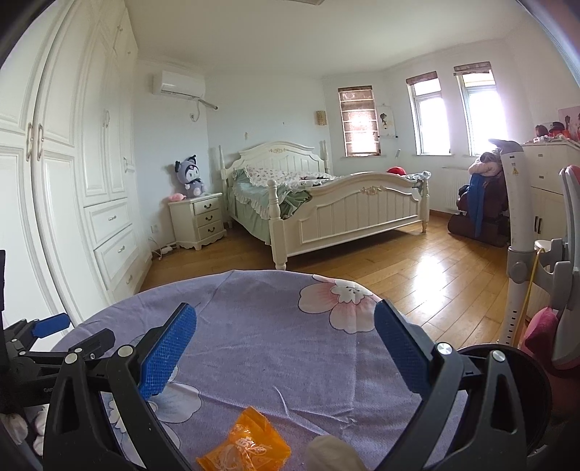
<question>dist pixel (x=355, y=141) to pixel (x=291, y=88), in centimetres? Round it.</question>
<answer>They're about 153 centimetres apart.</answer>
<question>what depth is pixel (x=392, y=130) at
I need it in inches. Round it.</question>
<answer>Depth: 128 inches.</answer>
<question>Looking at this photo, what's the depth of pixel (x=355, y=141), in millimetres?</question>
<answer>About 3696 millimetres from the camera.</answer>
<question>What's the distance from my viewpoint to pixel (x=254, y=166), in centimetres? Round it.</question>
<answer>Roughly 336 centimetres from the viewpoint.</answer>
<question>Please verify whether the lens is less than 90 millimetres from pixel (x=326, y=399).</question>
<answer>No</answer>
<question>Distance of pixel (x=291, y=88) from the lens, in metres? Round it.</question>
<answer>3.35 metres or so.</answer>
